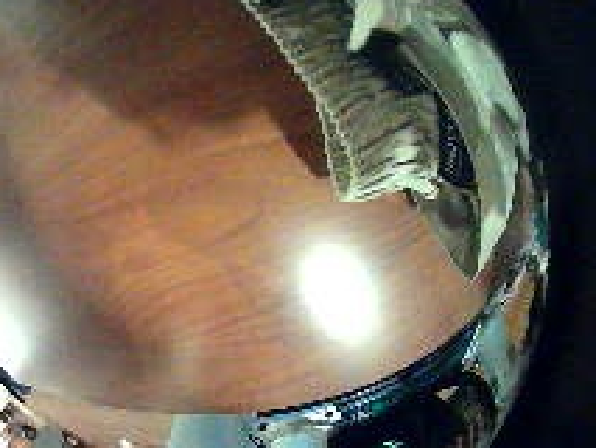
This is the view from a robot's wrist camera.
Given point <194, 401> and point <141, 166>, the farther one from the lens is point <194, 401>.
Given point <320, 219> and point <149, 121>, the farther one from the lens is point <320, 219>.
The distance from the camera to point <258, 270> is 113 mm.
